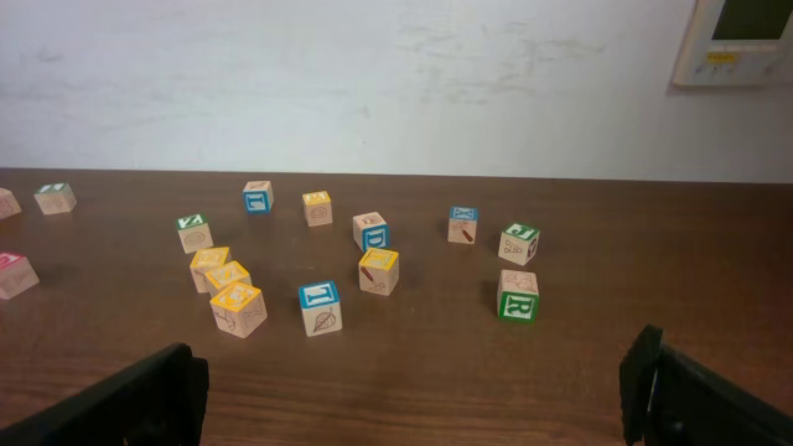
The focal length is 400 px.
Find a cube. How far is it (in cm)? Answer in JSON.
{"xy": [238, 302], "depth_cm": 32.8}
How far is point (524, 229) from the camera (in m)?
0.426
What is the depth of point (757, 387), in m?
0.291
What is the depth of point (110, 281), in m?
0.400
